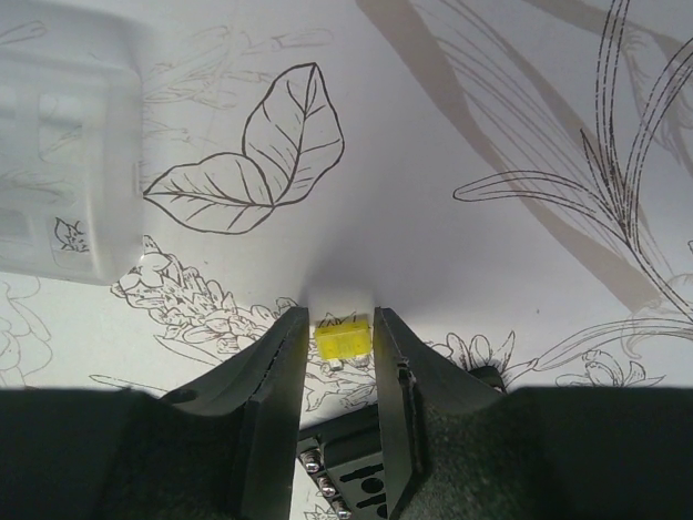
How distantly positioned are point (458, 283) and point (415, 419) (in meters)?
0.086

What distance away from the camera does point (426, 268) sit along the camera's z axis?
0.146 metres

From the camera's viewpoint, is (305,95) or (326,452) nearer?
(305,95)

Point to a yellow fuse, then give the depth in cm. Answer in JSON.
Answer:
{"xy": [342, 338], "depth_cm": 14.9}

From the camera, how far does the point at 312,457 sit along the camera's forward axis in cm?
16.9

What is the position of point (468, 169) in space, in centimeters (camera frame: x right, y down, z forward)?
(3.7, -2.8, 13.3)

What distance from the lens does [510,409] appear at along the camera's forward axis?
3.8cm

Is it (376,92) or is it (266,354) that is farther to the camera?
(376,92)

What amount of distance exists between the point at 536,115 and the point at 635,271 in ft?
0.219

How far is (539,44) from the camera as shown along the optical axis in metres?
0.120

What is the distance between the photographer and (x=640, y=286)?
150mm

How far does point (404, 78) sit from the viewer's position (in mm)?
123

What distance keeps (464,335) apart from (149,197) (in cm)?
11.6

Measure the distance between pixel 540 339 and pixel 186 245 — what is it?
129 mm

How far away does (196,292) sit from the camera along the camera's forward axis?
149mm

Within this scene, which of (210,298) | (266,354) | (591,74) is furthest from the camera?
(210,298)

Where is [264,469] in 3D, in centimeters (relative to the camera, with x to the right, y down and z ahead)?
(-1.4, 3.5, 7.2)

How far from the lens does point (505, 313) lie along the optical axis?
0.504 feet
